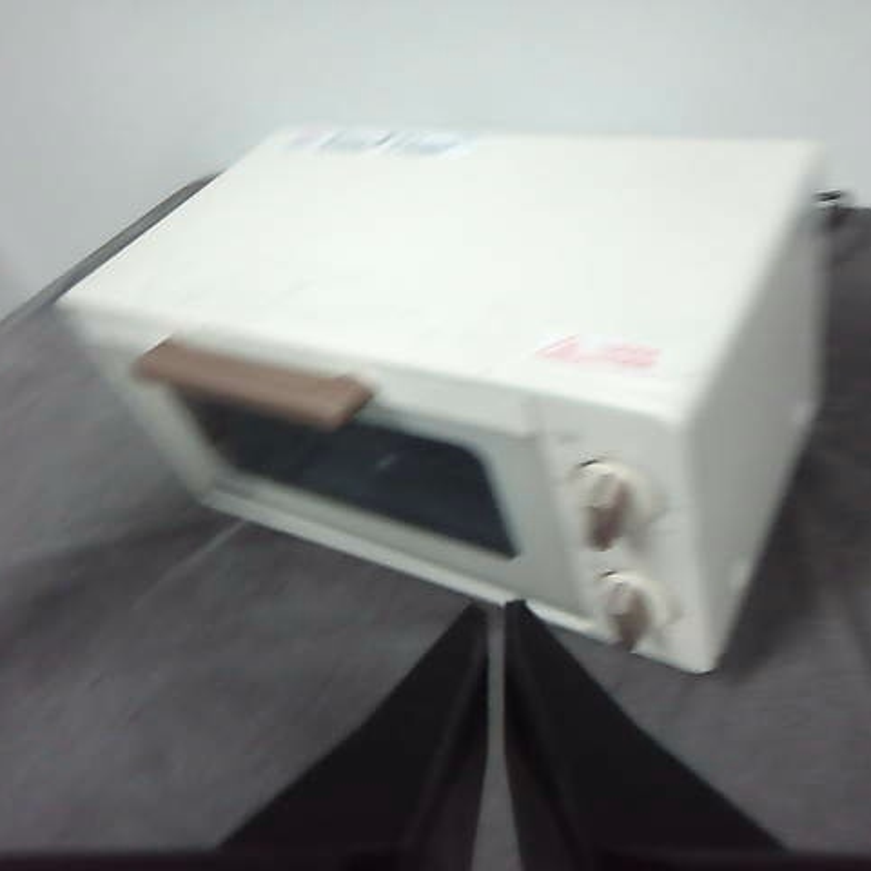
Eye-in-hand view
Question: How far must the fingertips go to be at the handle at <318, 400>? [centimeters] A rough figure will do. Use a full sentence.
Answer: The gap from the gripper tips to the handle at <318, 400> is around 26 cm.

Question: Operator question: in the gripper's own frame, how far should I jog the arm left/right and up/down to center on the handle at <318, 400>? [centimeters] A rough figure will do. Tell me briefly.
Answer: You'd move 8 cm left and 5 cm down.

